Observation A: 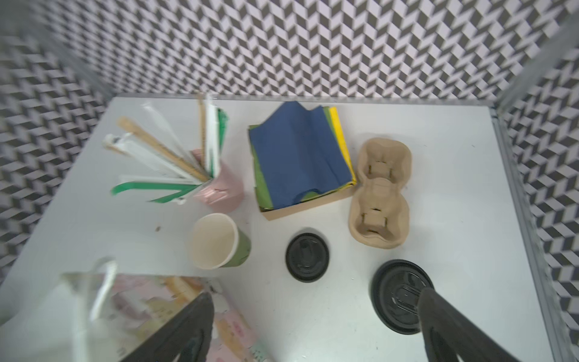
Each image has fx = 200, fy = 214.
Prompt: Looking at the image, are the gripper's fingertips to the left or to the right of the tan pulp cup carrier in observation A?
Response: Left.

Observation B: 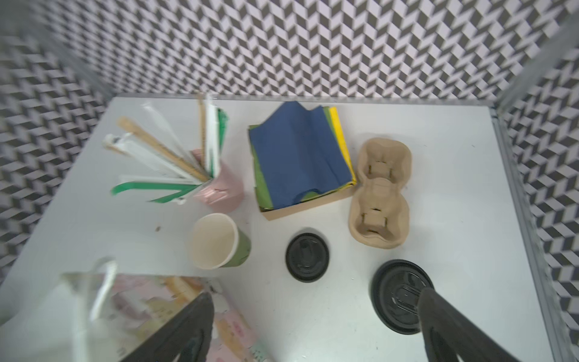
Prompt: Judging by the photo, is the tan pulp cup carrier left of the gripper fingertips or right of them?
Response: Right.

